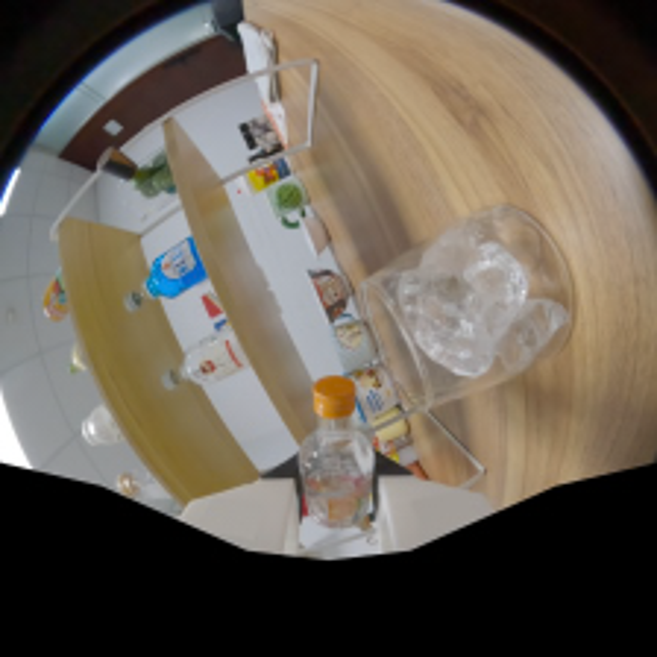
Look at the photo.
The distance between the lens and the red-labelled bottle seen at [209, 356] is 18.8 cm.
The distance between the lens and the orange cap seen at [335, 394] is 9.0 cm.
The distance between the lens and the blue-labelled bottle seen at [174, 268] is 17.0 cm.
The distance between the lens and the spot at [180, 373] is 20.1 cm.
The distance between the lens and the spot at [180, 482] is 21.2 cm.
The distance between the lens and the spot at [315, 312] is 203.3 cm.
